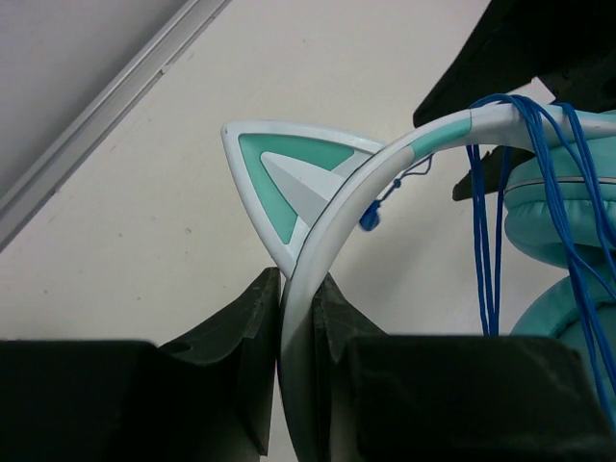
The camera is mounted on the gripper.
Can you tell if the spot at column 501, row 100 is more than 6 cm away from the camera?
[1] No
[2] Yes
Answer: [2]
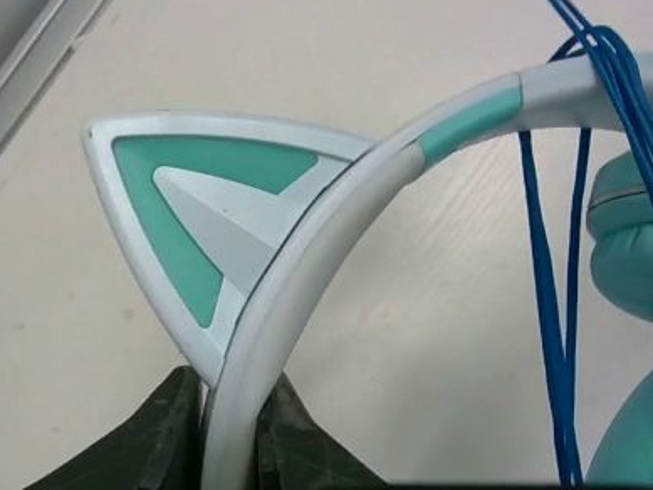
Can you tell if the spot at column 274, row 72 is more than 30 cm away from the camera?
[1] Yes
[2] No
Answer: [1]
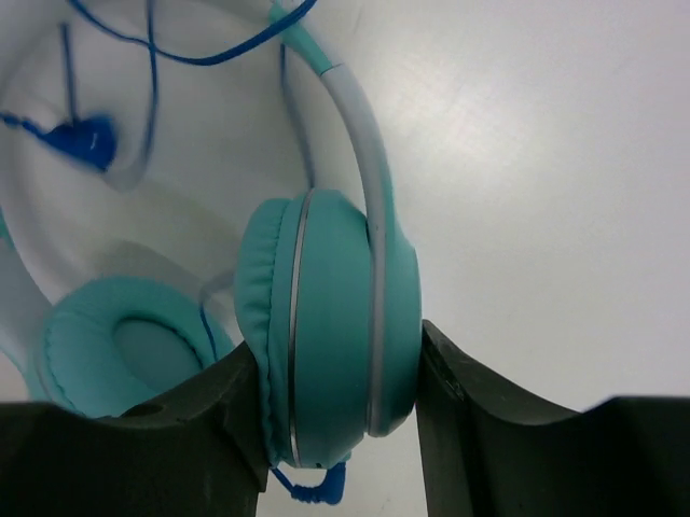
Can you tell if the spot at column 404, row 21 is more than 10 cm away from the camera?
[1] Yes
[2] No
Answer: [1]
